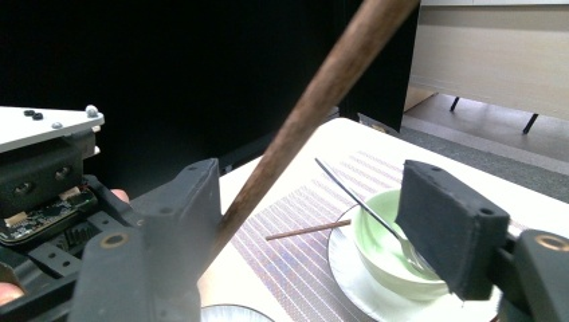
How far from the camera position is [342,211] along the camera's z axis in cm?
42.2

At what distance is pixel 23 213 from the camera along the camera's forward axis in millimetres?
154

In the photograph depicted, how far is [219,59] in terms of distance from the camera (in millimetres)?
1285

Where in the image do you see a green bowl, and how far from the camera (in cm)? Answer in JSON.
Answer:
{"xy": [379, 252], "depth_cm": 33.5}

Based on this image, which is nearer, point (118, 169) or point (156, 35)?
point (156, 35)

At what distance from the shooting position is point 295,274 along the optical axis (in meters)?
0.351

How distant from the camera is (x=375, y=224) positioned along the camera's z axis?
0.341 m

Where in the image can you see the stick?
(322, 86)

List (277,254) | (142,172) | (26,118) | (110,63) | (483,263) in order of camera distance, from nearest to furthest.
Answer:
(483,263), (26,118), (277,254), (110,63), (142,172)

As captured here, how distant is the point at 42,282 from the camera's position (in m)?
0.136

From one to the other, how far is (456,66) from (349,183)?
1340mm

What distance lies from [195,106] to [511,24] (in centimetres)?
138.1

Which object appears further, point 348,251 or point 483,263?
point 348,251

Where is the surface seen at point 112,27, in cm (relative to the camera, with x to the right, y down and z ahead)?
(-59.9, -46.2, 100.8)

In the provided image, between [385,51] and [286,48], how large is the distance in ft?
1.564

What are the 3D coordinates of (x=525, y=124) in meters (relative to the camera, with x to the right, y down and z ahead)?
(1.345, -0.199, 1.610)

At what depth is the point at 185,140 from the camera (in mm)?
1364

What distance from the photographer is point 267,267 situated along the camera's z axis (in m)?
0.366

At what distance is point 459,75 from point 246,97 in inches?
42.49
